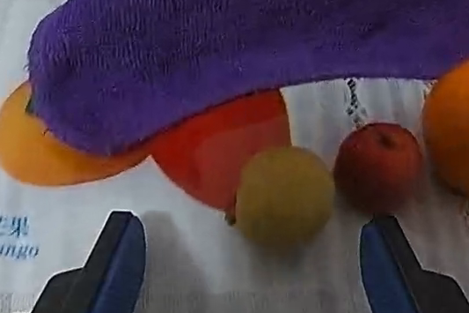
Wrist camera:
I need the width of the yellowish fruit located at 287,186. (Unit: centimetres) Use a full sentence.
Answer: Width-wise, the yellowish fruit located at 287,186 comes in at 2.3 centimetres.
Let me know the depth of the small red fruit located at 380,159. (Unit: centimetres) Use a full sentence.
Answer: The z-distance from the camera to the small red fruit located at 380,159 is 13.1 centimetres.
